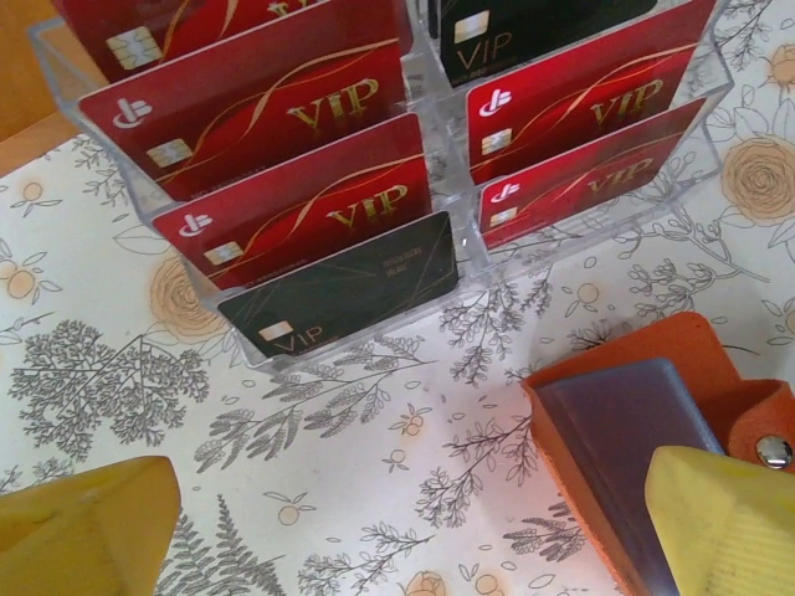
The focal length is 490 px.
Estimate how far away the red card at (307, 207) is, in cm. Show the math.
True span ≈ 8.4 cm
Edge pixels: (186, 258), (424, 160)
Span in the image = √((424 − 186)² + (258 − 160)²) = 257 px
Depth = focal length × true span ÷ span in the image = 490 × 8.4 ÷ 257 = 16.0 cm
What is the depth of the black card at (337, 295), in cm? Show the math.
True span ≈ 8.4 cm
Edge pixels: (244, 334), (454, 248)
Span in the image = √((454 − 244)² + (334 − 248)²) = 227 px
Depth = focal length × true span ÷ span in the image = 490 × 8.4 ÷ 227 = 18.1 cm
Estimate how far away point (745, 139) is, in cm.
21.9
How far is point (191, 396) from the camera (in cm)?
20.8
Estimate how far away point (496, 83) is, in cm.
14.1
